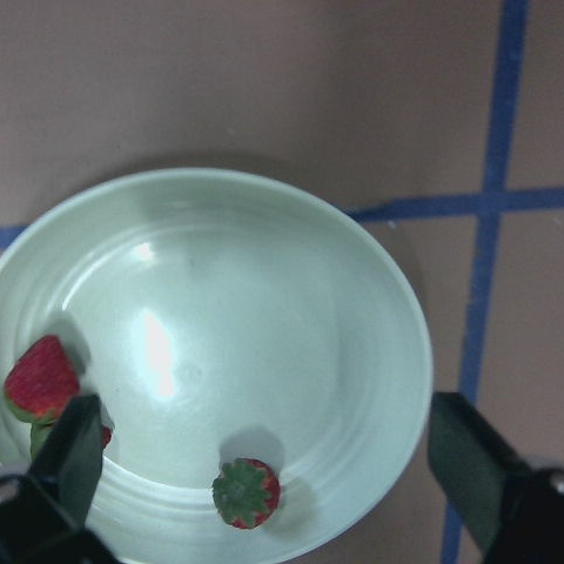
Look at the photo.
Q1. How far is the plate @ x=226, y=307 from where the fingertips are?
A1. Estimated at 3.3 inches.

